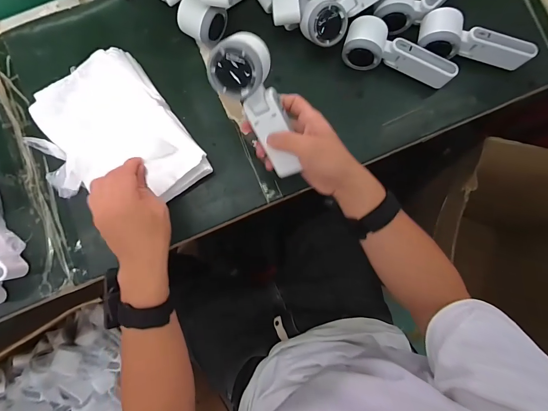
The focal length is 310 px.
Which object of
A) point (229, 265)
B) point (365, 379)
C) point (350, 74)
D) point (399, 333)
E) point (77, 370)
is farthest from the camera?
point (229, 265)

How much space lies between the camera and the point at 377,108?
48.8 cm

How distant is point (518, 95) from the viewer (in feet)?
1.568

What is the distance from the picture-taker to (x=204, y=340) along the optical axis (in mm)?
620

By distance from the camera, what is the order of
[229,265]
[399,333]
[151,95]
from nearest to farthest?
1. [151,95]
2. [399,333]
3. [229,265]

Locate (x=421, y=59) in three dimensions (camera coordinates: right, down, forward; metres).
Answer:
(0.212, -0.210, 0.446)

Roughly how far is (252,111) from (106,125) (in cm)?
21.8

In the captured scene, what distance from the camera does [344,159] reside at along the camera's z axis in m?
0.354

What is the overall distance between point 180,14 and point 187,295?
49.1 cm

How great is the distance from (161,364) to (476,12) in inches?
29.67

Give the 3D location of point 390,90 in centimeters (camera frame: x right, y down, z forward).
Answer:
(18.4, -18.1, 49.3)

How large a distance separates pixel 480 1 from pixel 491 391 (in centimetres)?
62.2

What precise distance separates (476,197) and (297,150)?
4.202 ft

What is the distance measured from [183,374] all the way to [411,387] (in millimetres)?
252

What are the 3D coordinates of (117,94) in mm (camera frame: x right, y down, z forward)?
(-220, -157, 440)

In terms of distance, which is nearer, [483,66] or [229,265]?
[483,66]

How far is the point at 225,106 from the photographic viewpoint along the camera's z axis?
18.79 inches

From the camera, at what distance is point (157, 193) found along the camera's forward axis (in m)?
0.421

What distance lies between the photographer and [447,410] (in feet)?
0.918

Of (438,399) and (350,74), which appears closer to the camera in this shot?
(438,399)

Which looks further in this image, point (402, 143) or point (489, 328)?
point (402, 143)

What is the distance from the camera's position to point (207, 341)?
2.038 ft

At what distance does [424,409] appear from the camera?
0.288 metres
